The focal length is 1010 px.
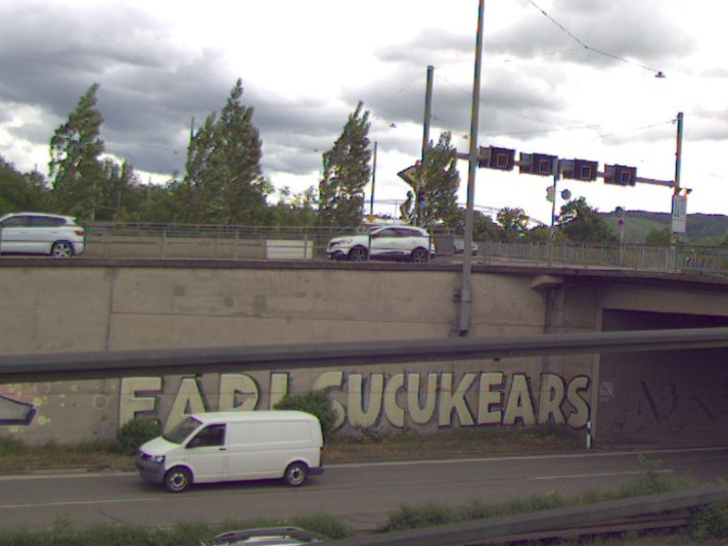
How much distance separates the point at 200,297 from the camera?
34708 mm

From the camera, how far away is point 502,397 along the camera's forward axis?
39.8 meters

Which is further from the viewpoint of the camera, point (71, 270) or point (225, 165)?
point (225, 165)

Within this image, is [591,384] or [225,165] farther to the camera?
[225,165]

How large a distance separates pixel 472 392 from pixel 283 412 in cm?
1156

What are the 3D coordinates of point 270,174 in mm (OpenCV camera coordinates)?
(-5110, -5328, 57195)

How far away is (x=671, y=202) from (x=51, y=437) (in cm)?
4573

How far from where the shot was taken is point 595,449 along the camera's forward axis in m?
36.4

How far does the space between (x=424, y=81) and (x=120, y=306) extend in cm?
2868

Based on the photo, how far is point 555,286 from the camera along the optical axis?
40712 millimetres

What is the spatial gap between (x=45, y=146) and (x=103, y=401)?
562 inches

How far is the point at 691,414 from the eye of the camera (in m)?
44.0

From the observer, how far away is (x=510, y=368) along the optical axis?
3989 centimetres

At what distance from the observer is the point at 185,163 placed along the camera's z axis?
150ft

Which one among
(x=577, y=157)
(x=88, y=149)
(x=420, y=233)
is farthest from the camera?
(x=577, y=157)

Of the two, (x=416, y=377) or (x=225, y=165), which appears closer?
(x=416, y=377)

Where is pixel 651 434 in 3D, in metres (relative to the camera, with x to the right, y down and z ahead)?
(11.77, 6.31, 40.16)

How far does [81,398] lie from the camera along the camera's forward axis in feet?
109

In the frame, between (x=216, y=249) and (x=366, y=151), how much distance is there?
1022 cm

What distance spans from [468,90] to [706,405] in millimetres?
18007

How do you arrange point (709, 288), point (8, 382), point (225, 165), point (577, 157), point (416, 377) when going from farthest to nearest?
point (577, 157), point (225, 165), point (416, 377), point (709, 288), point (8, 382)

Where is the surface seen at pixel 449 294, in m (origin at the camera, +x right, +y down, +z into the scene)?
(3.37, 0.82, 38.66)

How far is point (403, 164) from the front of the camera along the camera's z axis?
186ft
